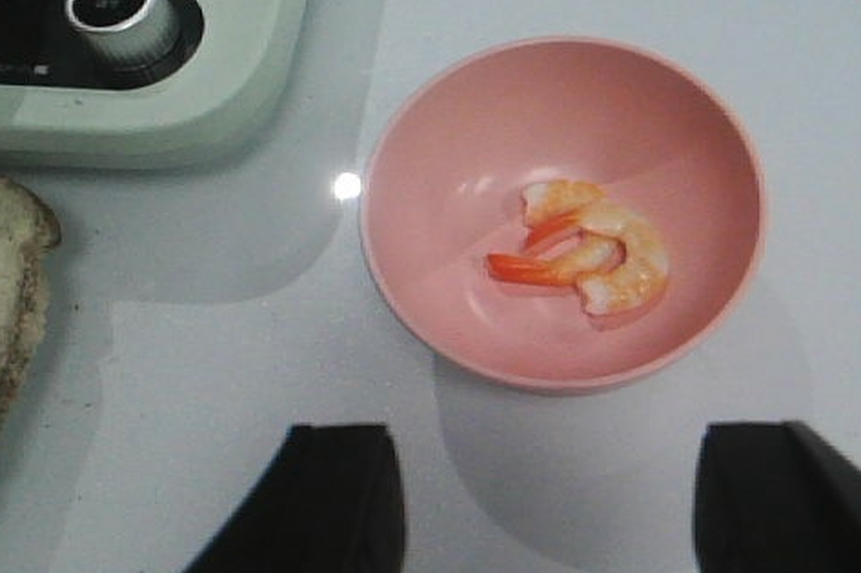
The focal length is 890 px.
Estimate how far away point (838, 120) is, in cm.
37.7
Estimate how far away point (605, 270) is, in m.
0.34
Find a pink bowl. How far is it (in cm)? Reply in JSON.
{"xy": [579, 108], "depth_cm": 34.1}
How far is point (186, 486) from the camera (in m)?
0.32
